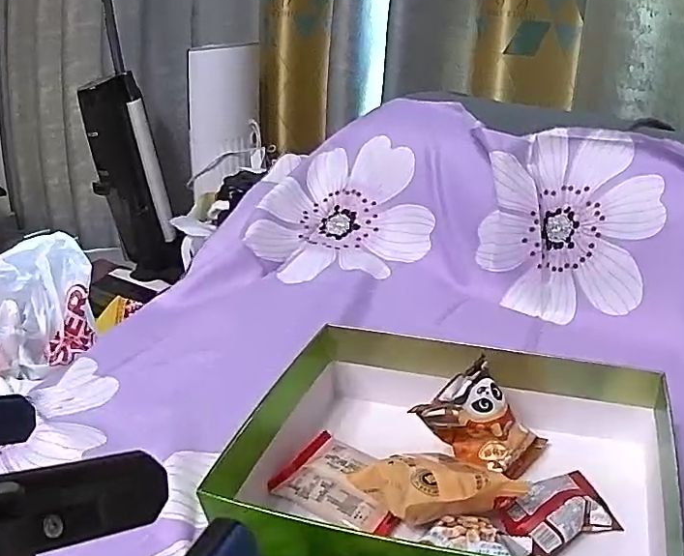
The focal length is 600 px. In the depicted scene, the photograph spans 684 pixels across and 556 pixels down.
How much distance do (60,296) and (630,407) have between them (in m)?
0.811

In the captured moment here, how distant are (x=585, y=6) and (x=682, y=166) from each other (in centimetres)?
57.6

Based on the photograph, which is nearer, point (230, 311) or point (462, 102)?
point (230, 311)

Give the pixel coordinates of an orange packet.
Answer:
(437,487)

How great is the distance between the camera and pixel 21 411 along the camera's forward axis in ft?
0.683

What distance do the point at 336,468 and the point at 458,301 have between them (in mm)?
306

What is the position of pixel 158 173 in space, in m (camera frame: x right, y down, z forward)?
(-0.490, -0.275, 1.491)

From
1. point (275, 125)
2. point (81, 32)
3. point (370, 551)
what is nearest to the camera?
point (370, 551)

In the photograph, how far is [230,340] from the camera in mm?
586

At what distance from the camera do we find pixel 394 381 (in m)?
0.474

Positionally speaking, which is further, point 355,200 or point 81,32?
point 81,32

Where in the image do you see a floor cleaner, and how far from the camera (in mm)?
(123, 178), 1432 mm

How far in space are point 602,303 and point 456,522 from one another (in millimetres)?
392

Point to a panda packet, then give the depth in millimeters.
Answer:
(481,415), 382 millimeters

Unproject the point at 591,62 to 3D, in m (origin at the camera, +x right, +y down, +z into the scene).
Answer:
(0.434, -0.414, 0.983)

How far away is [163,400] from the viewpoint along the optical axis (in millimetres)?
503

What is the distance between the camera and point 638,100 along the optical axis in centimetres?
91.3

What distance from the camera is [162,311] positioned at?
65.2 centimetres

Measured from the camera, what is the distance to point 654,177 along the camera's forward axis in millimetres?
574

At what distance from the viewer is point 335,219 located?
2.586 ft
